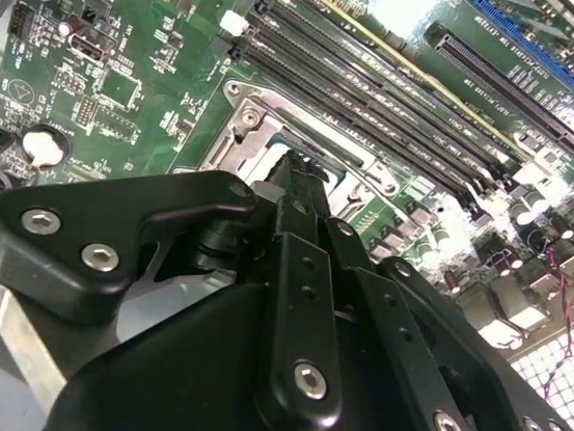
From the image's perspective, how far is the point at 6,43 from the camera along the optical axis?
174 millimetres

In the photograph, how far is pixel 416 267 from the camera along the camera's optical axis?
24.8cm

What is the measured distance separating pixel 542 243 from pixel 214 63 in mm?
186

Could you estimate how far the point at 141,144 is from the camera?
0.667 feet

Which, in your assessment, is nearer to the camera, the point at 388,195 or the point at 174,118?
the point at 174,118

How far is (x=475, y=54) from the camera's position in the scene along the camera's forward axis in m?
0.167

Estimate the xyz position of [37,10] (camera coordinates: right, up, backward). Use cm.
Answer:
(-10.6, 8.7, -16.6)

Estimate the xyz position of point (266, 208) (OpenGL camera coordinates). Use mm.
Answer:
(-6, 2, -119)

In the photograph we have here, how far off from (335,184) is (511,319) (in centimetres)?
12.7

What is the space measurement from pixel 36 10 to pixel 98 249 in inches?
5.98

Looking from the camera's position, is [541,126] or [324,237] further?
[541,126]

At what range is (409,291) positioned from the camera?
111 mm

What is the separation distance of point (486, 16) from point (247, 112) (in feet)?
0.344

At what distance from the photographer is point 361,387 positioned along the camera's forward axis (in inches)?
2.98

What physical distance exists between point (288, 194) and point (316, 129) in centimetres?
7.6

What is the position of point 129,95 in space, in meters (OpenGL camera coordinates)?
(-0.074, 0.057, -0.188)

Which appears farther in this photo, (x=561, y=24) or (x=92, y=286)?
(x=561, y=24)

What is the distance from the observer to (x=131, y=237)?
0.077 m

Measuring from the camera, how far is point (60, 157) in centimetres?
20.2

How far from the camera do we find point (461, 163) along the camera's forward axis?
20.2cm

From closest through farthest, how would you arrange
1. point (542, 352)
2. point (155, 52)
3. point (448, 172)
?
point (155, 52)
point (448, 172)
point (542, 352)

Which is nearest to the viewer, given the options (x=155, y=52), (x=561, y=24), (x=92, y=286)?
(x=92, y=286)

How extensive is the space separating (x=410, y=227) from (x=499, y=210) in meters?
0.045
